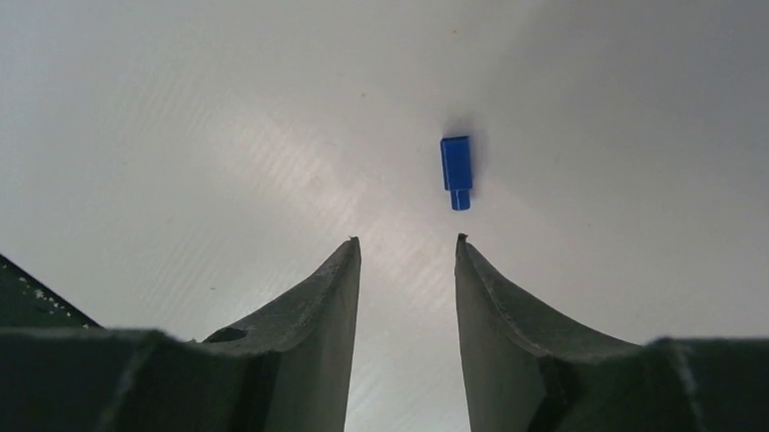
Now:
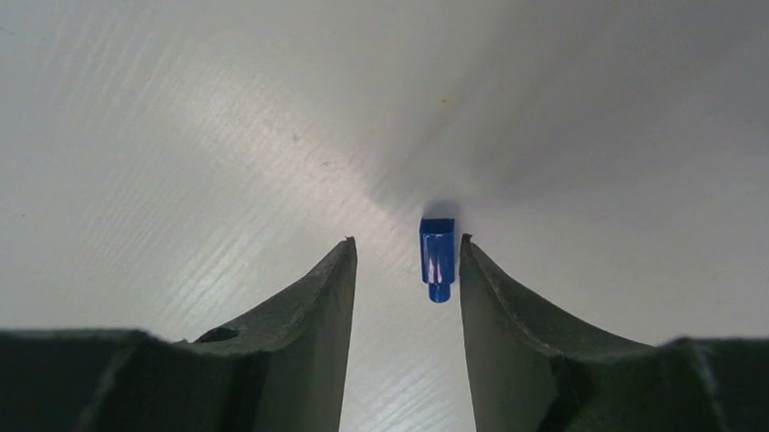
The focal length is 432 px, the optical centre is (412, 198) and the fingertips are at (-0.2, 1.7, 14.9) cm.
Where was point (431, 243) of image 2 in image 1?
[450, 151]
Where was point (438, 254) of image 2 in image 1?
[457, 161]
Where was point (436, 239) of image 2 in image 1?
[455, 146]
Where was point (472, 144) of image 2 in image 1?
[481, 63]
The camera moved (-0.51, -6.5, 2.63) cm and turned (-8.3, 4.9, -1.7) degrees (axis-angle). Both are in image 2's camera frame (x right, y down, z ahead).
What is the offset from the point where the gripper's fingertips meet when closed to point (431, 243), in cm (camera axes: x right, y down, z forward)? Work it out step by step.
Match in image 1: (450, 151)
Lens distortion: small
Without the rotation = (450, 151) rotated by (8.3, -4.9, 1.7) degrees = (416, 87)
Parallax in y = 87 − 243 = -156 px
Pixels from centre = 87 − 198 = -111 px
Depth = (focal length × move down − pixels from centre × move ahead) ÷ parallax = (432 × (-6.5) − (-111) × 2.63) ÷ (-156) = (-2808 − (-291.93)) ÷ (-156) = -2516.07 ÷ (-156) = 16.1 cm
Right of the camera = (x − centre x) × depth ÷ focal length = (431 − 412) × 16.1 ÷ 432 = 0.7 cm
Down from the camera = (y − centre y) × depth ÷ focal length = (243 − 198) × 16.1 ÷ 432 = 1.7 cm
From the fingertips = (right, down, depth) − fingertips = (0.7, 1.7, 16.1) − (-0.2, 1.7, 14.9) = (0.9, 0.0, 1.2) cm
Between the fingers? maybe
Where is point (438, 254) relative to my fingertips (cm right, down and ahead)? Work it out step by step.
Match in image 1: (457, 161)
Lens distortion: small
Without the rotation = (457, 161) rotated by (8.3, -4.9, 1.7) degrees = (422, 98)
Parallax in y = 98 − 254 = -156 px
Pixels from centre = 98 − 198 = -100 px
Depth = (focal length × move down − pixels from centre × move ahead) ÷ parallax = (432 × (-6.5) − (-100) × 2.63) ÷ (-156) = (-2808 − (-263)) ÷ (-156) = -2545 ÷ (-156) = 16.3 cm
Right of the camera = (x − centre x) × depth ÷ focal length = (438 − 412) × 16.3 ÷ 432 = 1.0 cm
Down from the camera = (y − centre y) × depth ÷ focal length = (254 − 198) × 16.3 ÷ 432 = 2.1 cm
From the fingertips = (right, down, depth) − fingertips = (1.0, 2.1, 16.3) − (-0.2, 1.7, 14.9) = (1.2, 0.4, 1.4) cm
Between the fingers? maybe
